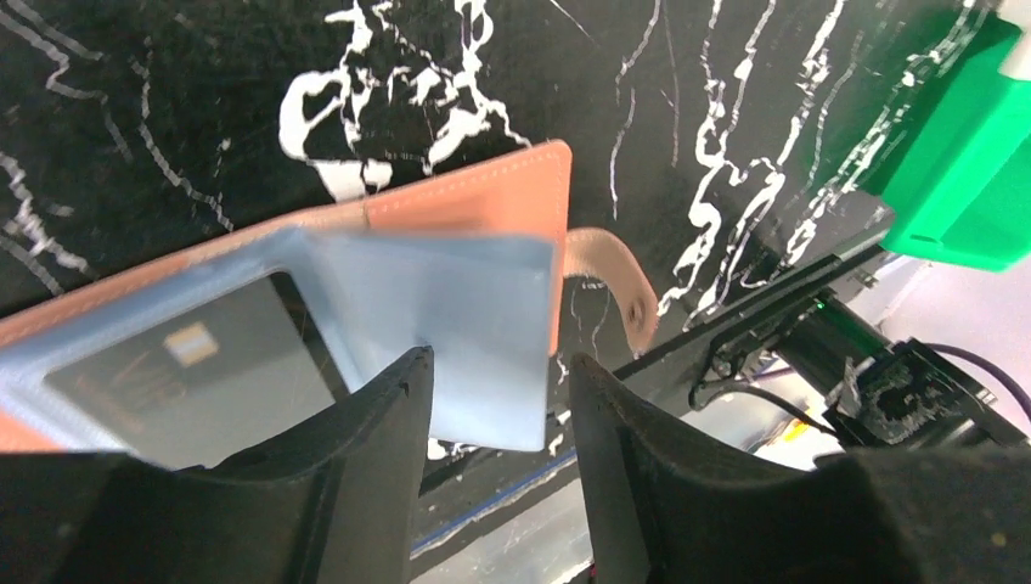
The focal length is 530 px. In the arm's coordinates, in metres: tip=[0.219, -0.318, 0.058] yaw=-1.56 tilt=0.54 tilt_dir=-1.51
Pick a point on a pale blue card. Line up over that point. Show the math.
Pale blue card: pixel (468, 316)
Where the gripper would land: (494, 354)
Error right in the picture ≈ -0.004 m
Error up in the picture ≈ 0.014 m
Picture right, in the arm's axes = (cos(yaw), sin(yaw)) = (cos(-1.56), sin(-1.56)) = (0.011, -1.000)
Picture up, in the arm's axes = (-sin(yaw), cos(yaw)) = (1.000, 0.011)
Move = error right · picture right + error up · picture up = -0.004 · (0.011, -1.000) + 0.014 · (1.000, 0.011) = (0.014, 0.004) m
New position = tip + move = (0.219, -0.318) + (0.014, 0.004) = (0.233, -0.314) m
Length of the move = √(0.014² + 0.004²) = 0.015 m
Lined up to begin with (within 0.02 m)? 0.015 < 0.02, so yes
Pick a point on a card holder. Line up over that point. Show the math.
Card holder: pixel (486, 187)
Where the gripper would land: (494, 354)
Error right in the picture ≈ 0.015 m
Error up in the picture ≈ 0.035 m
Picture right, in the arm's axes = (cos(yaw), sin(yaw)) = (cos(-1.56), sin(-1.56)) = (0.011, -1.000)
Picture up, in the arm's axes = (-sin(yaw), cos(yaw)) = (1.000, 0.011)
Move = error right · picture right + error up · picture up = 0.015 · (0.011, -1.000) + 0.035 · (1.000, 0.011) = (0.035, -0.015) m
New position = tip + move = (0.219, -0.318) + (0.035, -0.015) = (0.254, -0.333) m
Length of the move = √(0.035² + (-0.015)²) = 0.038 m
Lined up to begin with (within 0.02 m)? 0.038 ≥ 0.02, so no
